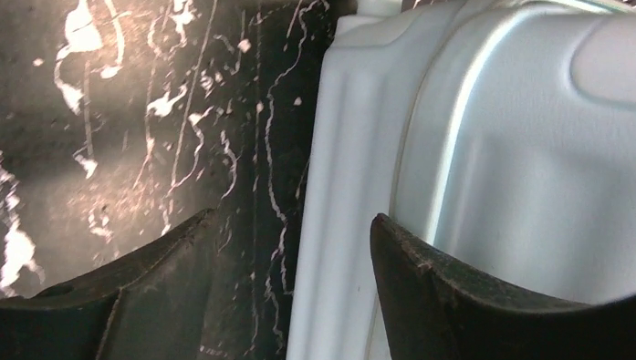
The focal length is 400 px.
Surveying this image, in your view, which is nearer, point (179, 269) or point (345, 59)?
point (179, 269)

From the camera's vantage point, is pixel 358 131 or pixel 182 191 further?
pixel 182 191

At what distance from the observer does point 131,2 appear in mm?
177

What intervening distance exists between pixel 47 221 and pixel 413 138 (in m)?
0.172

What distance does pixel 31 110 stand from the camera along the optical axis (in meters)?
0.166

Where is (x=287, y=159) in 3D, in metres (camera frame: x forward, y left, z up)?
(0.254, 0.020, 0.014)

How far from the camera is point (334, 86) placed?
183mm

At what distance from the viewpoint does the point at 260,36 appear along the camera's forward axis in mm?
219

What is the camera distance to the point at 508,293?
77 millimetres

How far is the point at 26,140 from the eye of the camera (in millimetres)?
168

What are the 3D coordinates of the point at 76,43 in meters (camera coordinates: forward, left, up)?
(0.169, 0.108, 0.061)

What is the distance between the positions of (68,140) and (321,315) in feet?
0.503

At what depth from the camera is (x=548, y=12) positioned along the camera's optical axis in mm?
119

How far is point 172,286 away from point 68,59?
0.132 metres

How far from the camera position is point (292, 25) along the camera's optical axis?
22.9cm

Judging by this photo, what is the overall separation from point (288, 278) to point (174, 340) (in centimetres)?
18.6

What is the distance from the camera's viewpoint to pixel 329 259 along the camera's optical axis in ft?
0.642

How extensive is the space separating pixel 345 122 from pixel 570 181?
3.67 inches

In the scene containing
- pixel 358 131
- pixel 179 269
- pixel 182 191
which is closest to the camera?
pixel 179 269

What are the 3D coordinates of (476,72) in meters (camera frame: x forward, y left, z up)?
(0.120, -0.048, 0.032)

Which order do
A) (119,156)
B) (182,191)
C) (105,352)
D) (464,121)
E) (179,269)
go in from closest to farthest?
(105,352) → (179,269) → (464,121) → (119,156) → (182,191)

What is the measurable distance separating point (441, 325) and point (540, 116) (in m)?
0.068

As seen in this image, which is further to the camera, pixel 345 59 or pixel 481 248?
pixel 345 59
